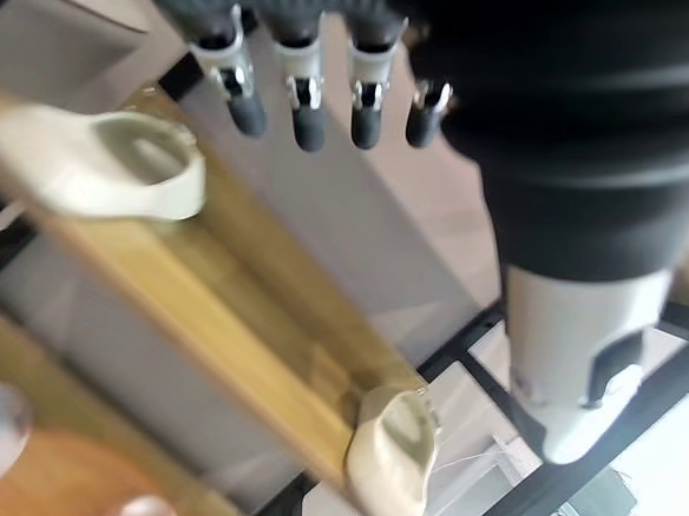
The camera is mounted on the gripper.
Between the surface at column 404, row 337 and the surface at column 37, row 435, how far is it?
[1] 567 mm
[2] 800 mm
[1]
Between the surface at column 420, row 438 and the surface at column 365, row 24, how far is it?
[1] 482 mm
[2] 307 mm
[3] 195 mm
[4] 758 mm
[1]
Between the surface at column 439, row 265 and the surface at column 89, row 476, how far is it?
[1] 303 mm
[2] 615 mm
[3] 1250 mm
[2]
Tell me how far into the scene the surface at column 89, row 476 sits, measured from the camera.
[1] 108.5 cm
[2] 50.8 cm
[2]
